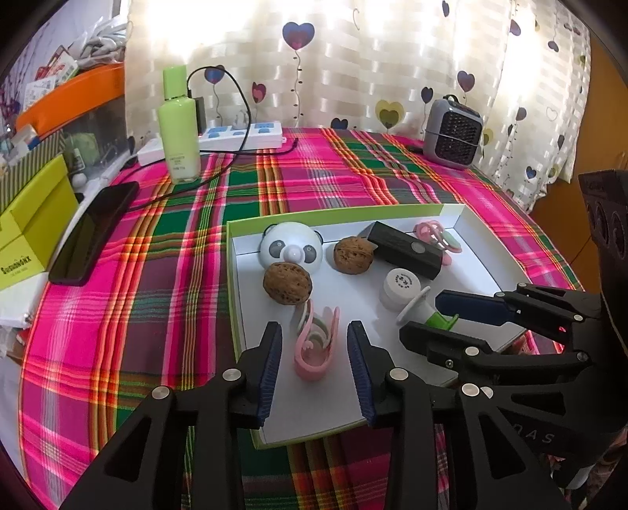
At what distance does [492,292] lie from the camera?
0.610 ft

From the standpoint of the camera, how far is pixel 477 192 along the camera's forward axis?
0.338 metres

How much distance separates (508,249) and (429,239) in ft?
0.488

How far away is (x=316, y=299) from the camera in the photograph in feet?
0.556

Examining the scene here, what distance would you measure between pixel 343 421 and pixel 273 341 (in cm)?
6.7

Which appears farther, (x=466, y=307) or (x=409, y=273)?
(x=409, y=273)

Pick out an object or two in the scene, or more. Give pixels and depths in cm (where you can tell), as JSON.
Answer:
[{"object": "black phone", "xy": [96, 232]}, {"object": "small grey heater", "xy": [453, 132], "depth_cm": 33.4}, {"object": "green bottle", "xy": [179, 126], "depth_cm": 21.2}, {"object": "small white jar", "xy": [400, 285], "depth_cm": 15.9}, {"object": "panda toy", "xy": [293, 245], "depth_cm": 16.8}, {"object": "power strip", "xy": [239, 134], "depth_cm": 32.6}]

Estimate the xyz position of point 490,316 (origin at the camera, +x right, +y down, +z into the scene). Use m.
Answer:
(0.115, 0.032, 0.125)

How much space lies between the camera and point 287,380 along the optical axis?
13.0 cm

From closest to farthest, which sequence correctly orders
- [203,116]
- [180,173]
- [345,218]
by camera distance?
[345,218] → [180,173] → [203,116]

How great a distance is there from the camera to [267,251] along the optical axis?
16.8 centimetres

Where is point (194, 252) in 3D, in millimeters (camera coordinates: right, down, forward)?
(-103, -13, 190)

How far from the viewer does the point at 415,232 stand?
227 millimetres

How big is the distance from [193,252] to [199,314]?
6.4cm

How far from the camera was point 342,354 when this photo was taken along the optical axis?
144mm

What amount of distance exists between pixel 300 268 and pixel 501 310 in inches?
5.35

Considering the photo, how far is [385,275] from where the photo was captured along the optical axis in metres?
0.189

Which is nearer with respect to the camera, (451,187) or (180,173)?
(180,173)
